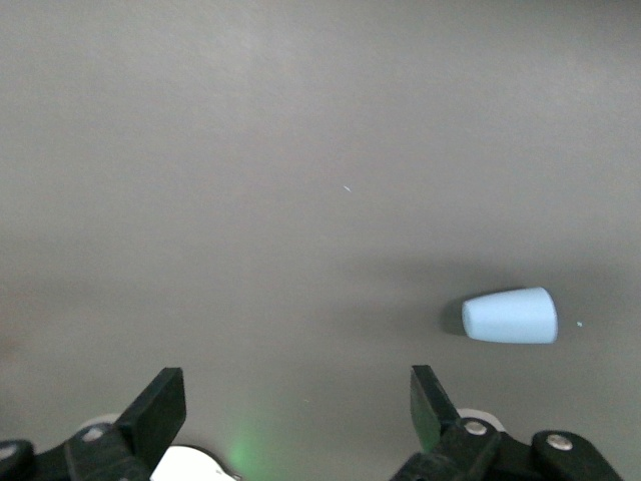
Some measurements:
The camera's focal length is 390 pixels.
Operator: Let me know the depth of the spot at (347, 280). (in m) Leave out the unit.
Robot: 0.577
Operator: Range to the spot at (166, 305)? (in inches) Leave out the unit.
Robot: 23.4
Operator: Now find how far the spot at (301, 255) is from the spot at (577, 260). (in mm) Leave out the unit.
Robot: 401
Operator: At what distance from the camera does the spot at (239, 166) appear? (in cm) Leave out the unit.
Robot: 53.8
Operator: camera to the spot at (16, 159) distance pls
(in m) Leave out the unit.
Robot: 0.543
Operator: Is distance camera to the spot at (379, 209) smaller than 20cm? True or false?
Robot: False
